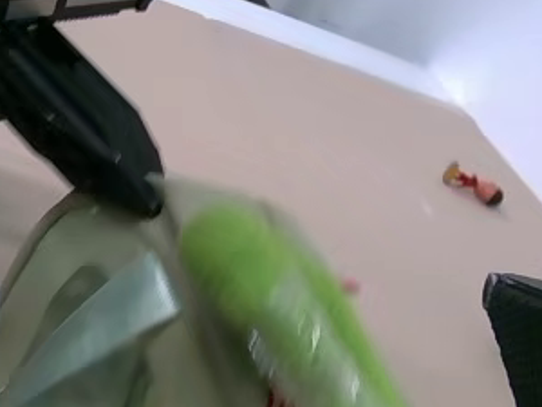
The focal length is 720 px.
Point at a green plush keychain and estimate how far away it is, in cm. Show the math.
Position in the image: (273, 290)
Edge pixels: (285, 397), (371, 343)
Size in the image = √((371 − 285)² + (397 − 343)²) = 102 px
Physical size ≈ 2.3 cm
Depth = focal length × physical size ÷ size in the image = 720 × 2.3 ÷ 102 = 16.2 cm
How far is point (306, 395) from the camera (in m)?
0.153
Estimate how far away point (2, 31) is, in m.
0.220
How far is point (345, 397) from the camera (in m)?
0.150
